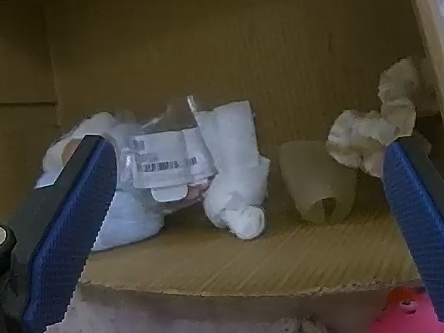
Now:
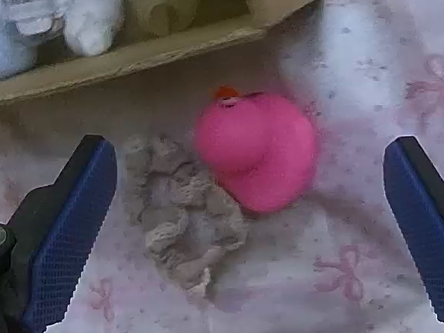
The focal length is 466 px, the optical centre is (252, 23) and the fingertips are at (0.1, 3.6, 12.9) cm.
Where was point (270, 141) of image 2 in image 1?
out of view
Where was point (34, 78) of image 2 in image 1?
[173, 256]
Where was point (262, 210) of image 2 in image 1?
out of view
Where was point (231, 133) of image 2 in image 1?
out of view
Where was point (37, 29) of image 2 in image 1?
[171, 197]
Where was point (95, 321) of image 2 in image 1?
out of view
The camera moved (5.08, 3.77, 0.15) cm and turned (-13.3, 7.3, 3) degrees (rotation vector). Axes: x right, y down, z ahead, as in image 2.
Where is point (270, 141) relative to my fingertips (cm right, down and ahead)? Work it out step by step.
Same point in image 1: out of view, so can't triangulate
Depth ≈ 16.6 cm
Right of the camera = (x − centre x) × depth ÷ focal length = (270 − 252) × 16.6 ÷ 466 = 0.6 cm
Down from the camera = (y − centre y) × depth ÷ focal length = (141 − 23) × 16.6 ÷ 466 = 4.2 cm
Offset = (right, down, depth) − fingertips = (0.6, 4.2, 16.6) − (0.1, 3.6, 12.9) = (0.5, 0.6, 3.7) cm
If I closed now, would that point be between the fingertips? no
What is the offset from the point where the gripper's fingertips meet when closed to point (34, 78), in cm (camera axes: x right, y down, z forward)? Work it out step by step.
Same point in image 1: (173, 256)
Lens distortion: too large to triangulate
Depth ≈ 19.7 cm
Right of the camera ≈ -10.1 cm
Down from the camera ≈ 2.5 cm
Offset = (right, down, depth) − fingertips = (-10.1, 2.5, 19.7) − (0.1, 3.6, 12.9) = (-10.2, -1.1, 6.8) cm
If I closed now, would that point be between the fingertips? no
